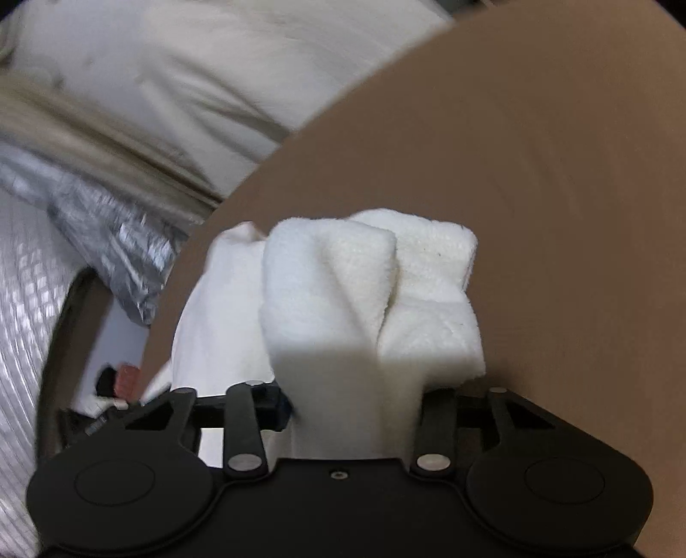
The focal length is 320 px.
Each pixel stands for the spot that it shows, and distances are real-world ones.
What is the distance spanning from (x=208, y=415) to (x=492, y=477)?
0.076 meters

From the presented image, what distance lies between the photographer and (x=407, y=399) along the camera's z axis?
8.5cm

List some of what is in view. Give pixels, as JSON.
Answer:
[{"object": "cream pillow", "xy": [193, 86]}, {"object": "crinkled silver sheet", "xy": [107, 241]}]

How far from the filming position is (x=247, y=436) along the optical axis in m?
0.065

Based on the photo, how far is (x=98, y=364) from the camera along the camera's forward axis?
101.9 centimetres

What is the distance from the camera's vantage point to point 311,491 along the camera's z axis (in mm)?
49

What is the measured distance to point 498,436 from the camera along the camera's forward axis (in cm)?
6.3

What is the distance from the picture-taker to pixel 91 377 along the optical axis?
3.218ft

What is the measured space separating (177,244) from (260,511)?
1.300 metres

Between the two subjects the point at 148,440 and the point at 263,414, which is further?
the point at 263,414

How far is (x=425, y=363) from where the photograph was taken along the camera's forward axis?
0.275 feet

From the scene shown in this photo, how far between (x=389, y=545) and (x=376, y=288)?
70 mm

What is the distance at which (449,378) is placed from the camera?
8.4cm

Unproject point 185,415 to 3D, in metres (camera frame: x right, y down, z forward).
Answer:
(-0.041, 0.033, 0.073)

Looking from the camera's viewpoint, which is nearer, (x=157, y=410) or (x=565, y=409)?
(x=157, y=410)

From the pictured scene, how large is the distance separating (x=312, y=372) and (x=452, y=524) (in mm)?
55

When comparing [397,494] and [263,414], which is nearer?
[397,494]

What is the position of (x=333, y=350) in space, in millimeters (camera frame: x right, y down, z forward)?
(-2, 16, 84)
